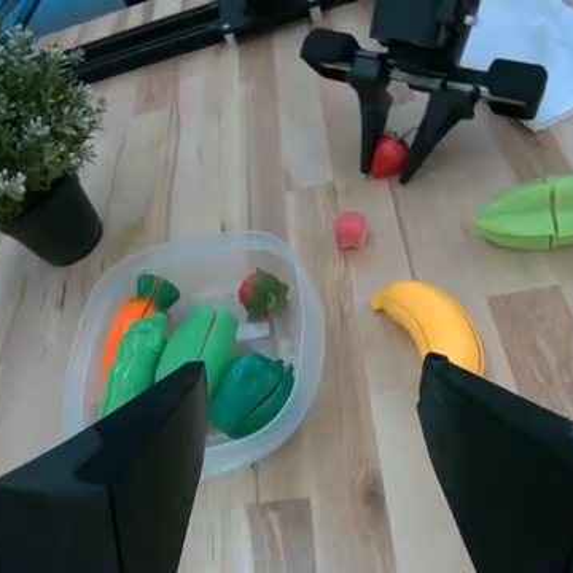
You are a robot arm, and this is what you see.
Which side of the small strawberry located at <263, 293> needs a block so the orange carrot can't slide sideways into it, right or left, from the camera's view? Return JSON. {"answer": "left"}
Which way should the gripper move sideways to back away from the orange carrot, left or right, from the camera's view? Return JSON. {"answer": "right"}
